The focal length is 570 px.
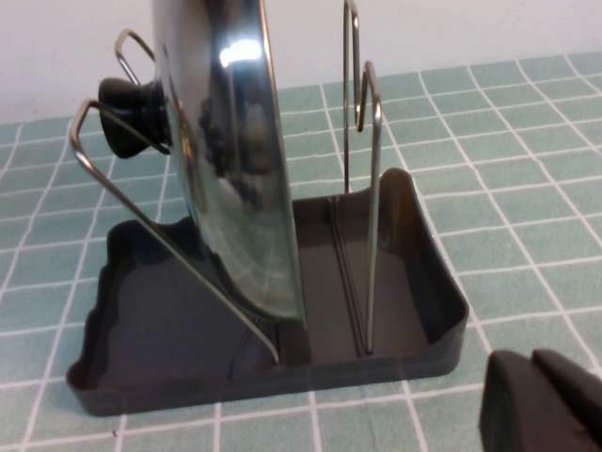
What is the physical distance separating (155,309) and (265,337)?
4.86 inches

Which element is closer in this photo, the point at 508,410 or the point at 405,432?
the point at 508,410

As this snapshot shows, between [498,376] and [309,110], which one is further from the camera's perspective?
[309,110]

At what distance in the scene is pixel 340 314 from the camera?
42.4 cm

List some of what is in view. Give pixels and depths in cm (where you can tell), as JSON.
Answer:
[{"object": "dark rack", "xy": [414, 246], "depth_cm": 46.8}, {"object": "shiny steel pot lid", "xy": [230, 151]}]

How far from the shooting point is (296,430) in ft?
1.160

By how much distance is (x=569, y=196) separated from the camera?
1.682ft

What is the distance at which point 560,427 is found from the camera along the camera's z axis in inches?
3.33

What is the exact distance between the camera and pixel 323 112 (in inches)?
25.69

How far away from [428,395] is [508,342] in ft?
0.240

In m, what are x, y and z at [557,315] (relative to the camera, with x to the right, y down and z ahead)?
(0.184, 0.055, 0.411)

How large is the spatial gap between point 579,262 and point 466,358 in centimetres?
14.0

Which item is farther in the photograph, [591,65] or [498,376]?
[591,65]

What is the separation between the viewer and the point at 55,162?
61.1cm

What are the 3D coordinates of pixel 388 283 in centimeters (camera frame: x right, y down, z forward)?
(6.9, 3.5, 44.4)

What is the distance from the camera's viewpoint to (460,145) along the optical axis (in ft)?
1.920

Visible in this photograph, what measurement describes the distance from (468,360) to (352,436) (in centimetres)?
9.7

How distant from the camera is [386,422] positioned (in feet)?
1.162
